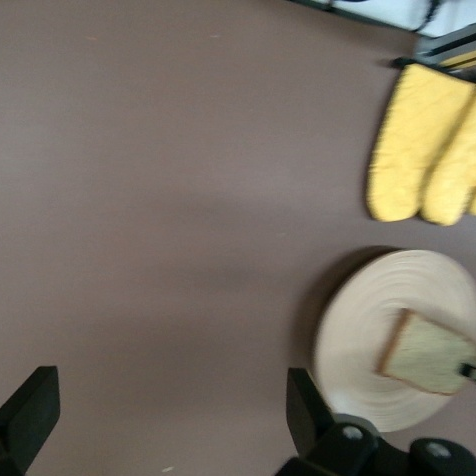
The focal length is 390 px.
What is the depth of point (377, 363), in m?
0.659
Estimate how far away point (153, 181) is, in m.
0.509
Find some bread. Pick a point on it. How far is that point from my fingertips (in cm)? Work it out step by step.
Where the fingertips would meet: at (172, 390), depth: about 16.4 cm
Bread: at (424, 355), depth: about 67.9 cm
Ahead = object depth - fingertip depth = 67.9 - 16.4 = 51.5 cm
Right of the fingertips: about 41.2 cm
Down from the fingertips: about 13.4 cm
Distance = sqrt(ahead^2 + right^2 + down^2) = sqrt(51.5^2 + 41.2^2 + 13.4^2) = 67.3 cm
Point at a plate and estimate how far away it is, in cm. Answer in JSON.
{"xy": [421, 280], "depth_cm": 64.1}
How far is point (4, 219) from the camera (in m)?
0.471
